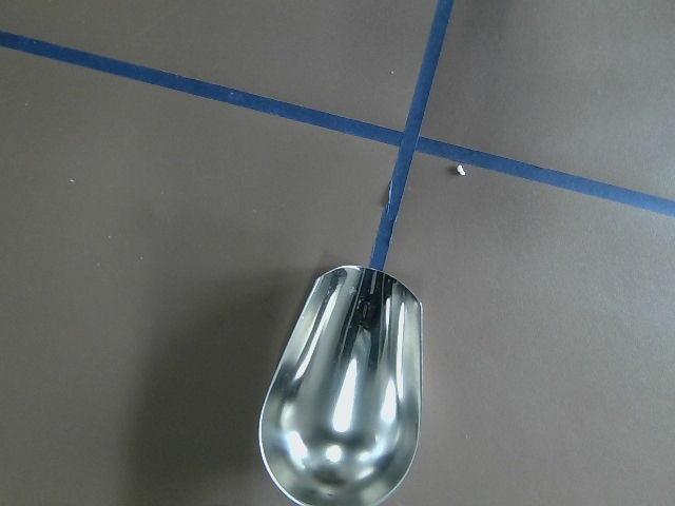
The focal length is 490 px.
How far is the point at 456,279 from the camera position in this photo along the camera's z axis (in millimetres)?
335

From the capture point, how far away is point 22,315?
0.334 meters

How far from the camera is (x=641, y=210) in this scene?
333mm

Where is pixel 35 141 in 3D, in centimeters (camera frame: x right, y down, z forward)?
(-20.6, -7.4, 32.9)

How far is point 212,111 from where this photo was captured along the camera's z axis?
32.9 centimetres

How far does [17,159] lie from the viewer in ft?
1.082

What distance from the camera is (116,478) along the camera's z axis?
1.107 feet

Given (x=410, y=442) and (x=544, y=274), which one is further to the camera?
(x=544, y=274)

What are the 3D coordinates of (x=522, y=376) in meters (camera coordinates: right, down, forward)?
(0.127, 0.087, 0.337)

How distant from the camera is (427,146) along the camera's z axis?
331 millimetres

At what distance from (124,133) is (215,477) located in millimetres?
244

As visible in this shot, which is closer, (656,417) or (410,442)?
(410,442)

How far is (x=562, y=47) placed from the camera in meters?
0.329

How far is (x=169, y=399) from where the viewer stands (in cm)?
33.6

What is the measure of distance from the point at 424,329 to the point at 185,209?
0.183 meters

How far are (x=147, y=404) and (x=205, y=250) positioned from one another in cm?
11.4

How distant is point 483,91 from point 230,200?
0.613ft

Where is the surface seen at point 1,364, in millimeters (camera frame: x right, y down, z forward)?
(-232, 78, 334)

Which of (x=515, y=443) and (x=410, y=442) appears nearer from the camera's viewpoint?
(x=410, y=442)

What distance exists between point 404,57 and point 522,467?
0.294 m

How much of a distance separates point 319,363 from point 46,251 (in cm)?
20.1
